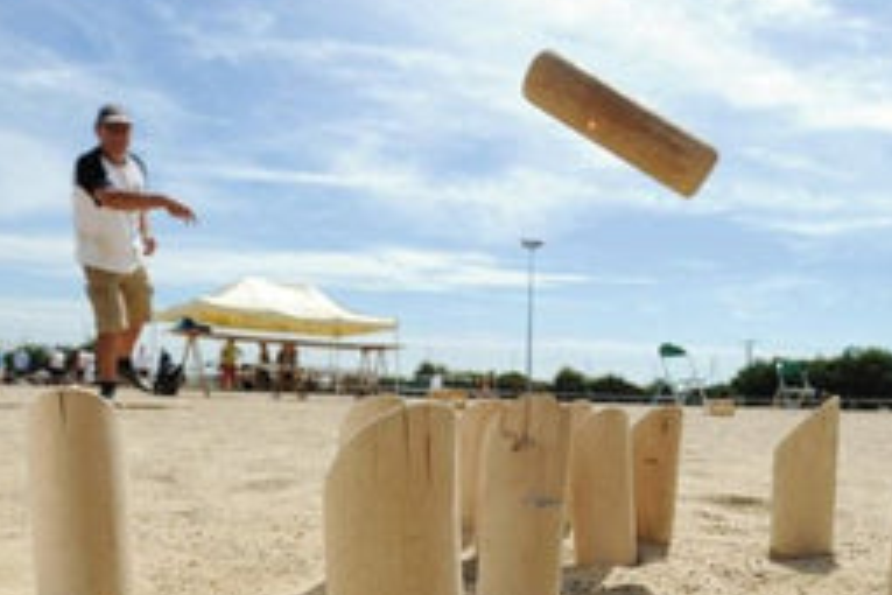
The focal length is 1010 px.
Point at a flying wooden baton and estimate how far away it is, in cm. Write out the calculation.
Location: (617, 124)
Endpoints: (529, 68), (708, 176)
Size in the image = √((708 − 529)² + (176 − 68)²) = 209 px
True size ≈ 20.0 cm
Depth = focal length × true size / size in the image = 1010 × 20.0 / 209 = 96.7 cm
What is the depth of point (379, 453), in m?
0.772
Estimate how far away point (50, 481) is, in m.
1.031
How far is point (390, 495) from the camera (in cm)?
77.5
